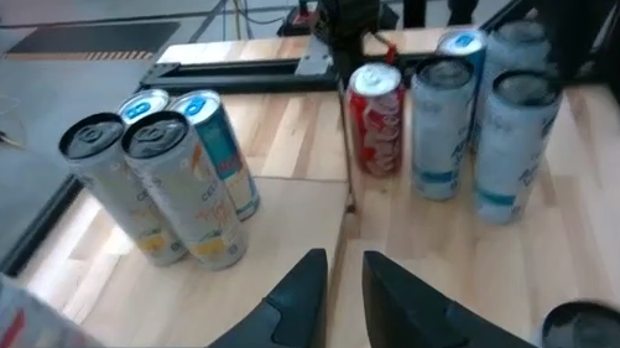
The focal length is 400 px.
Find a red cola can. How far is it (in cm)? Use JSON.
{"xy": [374, 82], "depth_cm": 42.3}
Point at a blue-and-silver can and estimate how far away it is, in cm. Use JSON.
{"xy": [522, 102], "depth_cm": 32.2}
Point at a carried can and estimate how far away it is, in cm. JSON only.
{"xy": [90, 150], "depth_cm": 30.7}
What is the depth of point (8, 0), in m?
3.87
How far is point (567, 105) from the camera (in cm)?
52.6
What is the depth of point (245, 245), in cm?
40.3
